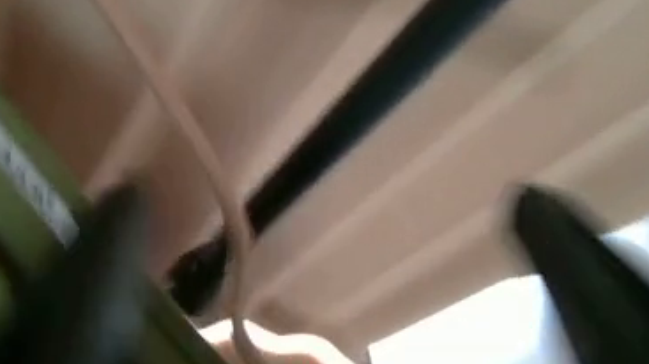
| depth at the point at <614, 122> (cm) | 72.8 |
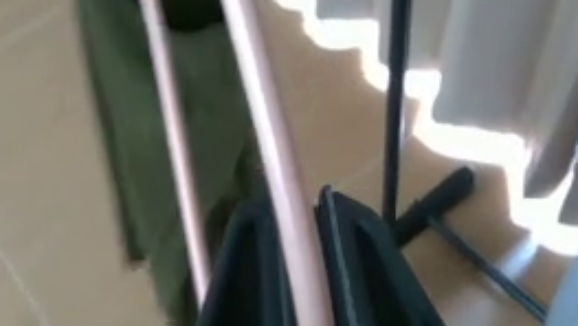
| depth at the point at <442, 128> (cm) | 123.1 |
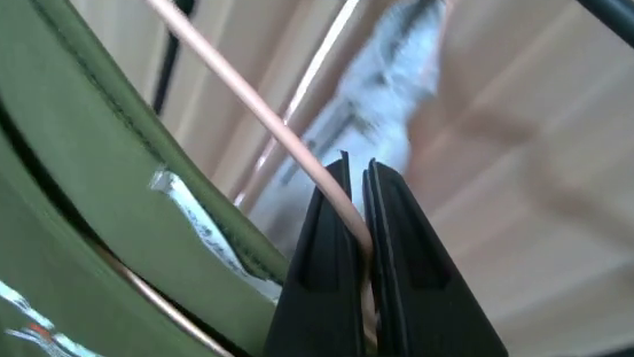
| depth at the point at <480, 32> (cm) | 51.9 |
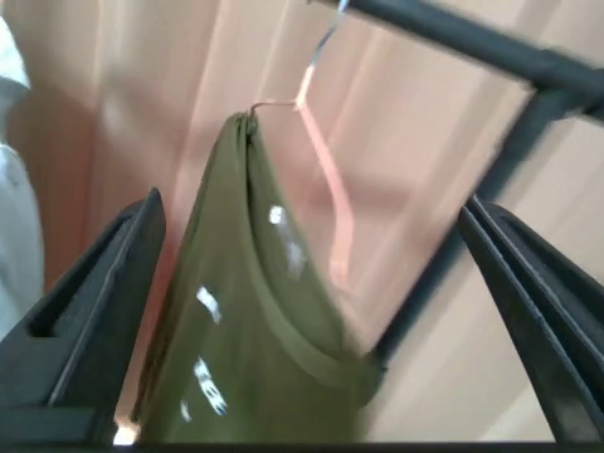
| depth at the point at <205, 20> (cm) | 45.2 |
